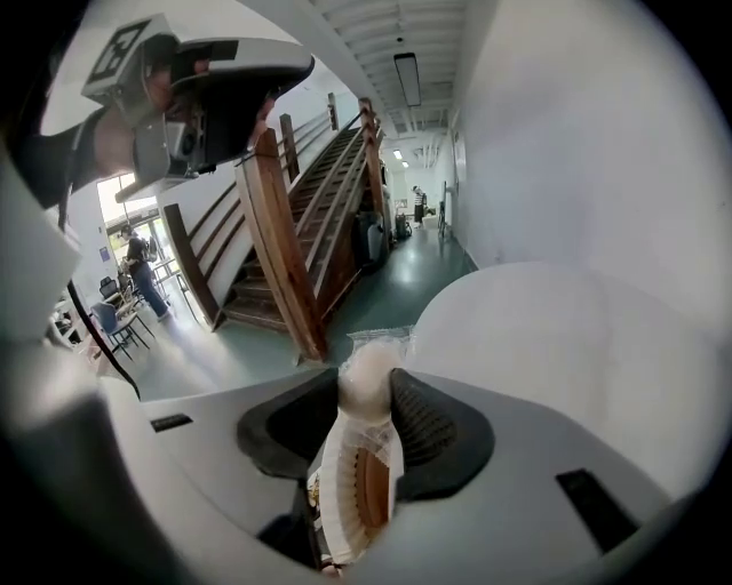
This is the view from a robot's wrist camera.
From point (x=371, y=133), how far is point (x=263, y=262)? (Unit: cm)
approx. 238.7 centimeters
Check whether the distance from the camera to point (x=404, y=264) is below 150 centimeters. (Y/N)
N
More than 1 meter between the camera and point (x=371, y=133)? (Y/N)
Y
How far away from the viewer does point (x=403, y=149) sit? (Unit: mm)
approx. 3652 millimeters
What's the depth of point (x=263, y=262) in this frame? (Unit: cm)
approx. 81.3 centimeters
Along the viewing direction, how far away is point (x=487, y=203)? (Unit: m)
approx. 1.362 meters
